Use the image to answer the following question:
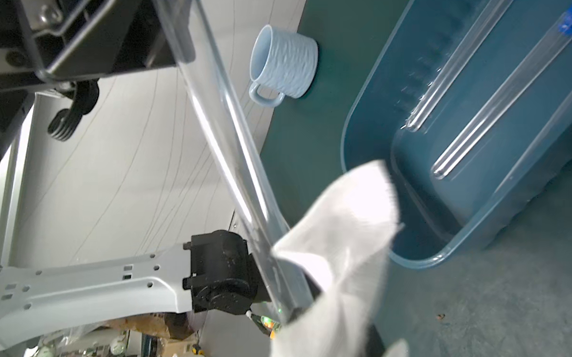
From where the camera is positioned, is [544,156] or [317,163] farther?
[317,163]

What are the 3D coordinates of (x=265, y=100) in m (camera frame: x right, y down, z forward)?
(-0.033, -0.135, 0.580)

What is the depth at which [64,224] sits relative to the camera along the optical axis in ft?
2.256

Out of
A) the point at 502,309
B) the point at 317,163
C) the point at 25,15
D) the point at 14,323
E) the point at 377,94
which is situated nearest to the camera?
the point at 25,15

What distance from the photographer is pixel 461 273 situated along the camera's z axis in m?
0.255

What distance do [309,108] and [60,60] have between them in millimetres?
432

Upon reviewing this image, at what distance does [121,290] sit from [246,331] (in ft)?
0.955

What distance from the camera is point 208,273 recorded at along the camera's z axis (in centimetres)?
39.7

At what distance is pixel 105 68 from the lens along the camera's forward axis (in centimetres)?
12.7

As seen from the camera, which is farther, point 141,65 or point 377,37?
point 377,37

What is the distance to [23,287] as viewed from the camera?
369mm

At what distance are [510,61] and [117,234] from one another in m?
0.750

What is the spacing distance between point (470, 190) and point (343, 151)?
11.7 centimetres

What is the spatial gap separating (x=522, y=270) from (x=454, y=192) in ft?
0.240

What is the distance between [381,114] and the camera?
1.023 ft

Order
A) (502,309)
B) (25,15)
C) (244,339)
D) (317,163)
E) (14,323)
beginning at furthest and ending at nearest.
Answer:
(244,339) → (317,163) → (14,323) → (502,309) → (25,15)

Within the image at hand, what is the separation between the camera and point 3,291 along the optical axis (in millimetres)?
363

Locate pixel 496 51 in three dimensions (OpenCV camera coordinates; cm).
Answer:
(17.6, -9.9, 24.2)

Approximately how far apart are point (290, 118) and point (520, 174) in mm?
449

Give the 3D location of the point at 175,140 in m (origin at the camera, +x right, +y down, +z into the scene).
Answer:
(-0.217, -0.075, 0.672)

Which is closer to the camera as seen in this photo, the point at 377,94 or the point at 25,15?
the point at 25,15

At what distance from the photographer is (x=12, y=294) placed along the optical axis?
1.194ft

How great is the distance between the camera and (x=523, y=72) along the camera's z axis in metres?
0.222
